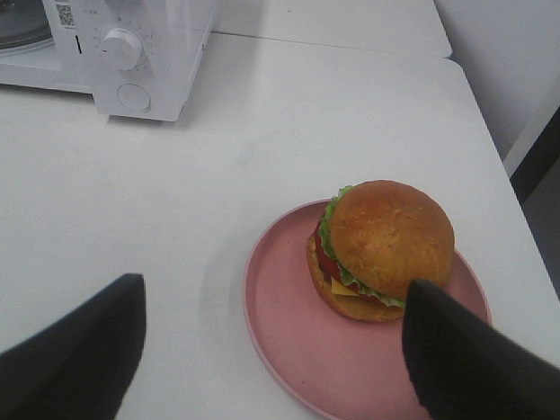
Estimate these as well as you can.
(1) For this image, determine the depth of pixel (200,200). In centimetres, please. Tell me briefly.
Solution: Looking through the camera, pixel (200,200) is about 45.9 cm away.
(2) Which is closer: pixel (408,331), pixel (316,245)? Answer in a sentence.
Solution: In the depth comparison of pixel (408,331) and pixel (316,245), the closer one is pixel (408,331).
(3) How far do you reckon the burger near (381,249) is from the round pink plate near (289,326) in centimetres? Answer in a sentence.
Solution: The straight-line distance between the burger near (381,249) and the round pink plate near (289,326) is 10.2 cm.
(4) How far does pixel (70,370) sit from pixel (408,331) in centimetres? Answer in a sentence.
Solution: The real-world distance between pixel (408,331) and pixel (70,370) is approximately 8.3 cm.
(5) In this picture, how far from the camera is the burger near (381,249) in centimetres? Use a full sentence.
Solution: The camera's distance to the burger near (381,249) comes out to 32.8 cm.
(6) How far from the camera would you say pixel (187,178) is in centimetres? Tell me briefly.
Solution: Pixel (187,178) sits 47.7 cm from the camera.
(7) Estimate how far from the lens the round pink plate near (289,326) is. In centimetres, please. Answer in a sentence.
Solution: In camera coordinates, the round pink plate near (289,326) has a depth of 37.0 cm.
